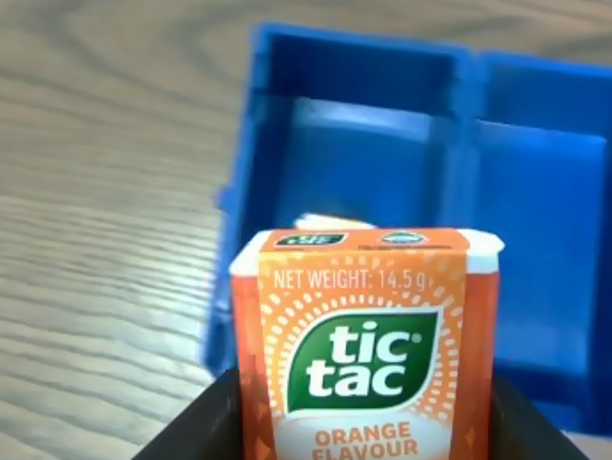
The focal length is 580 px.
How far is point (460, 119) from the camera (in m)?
0.254
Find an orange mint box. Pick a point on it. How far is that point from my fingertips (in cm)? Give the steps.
Where the fingertips would meet: pixel (356, 406), depth ≈ 9.6 cm
Orange mint box: pixel (364, 304), depth ≈ 8.1 cm
Forward = object depth - fingertip depth = 8.1 - 9.6 = -1.5 cm
Right of the fingertips ≈ 0.1 cm
Down from the fingertips ≈ -2.0 cm
Total distance = √(forward² + right² + down²) = √((-1.5)² + 0.1² + (-2.0)²) = 2.5 cm
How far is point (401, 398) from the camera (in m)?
0.083
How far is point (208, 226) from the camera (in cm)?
33.2
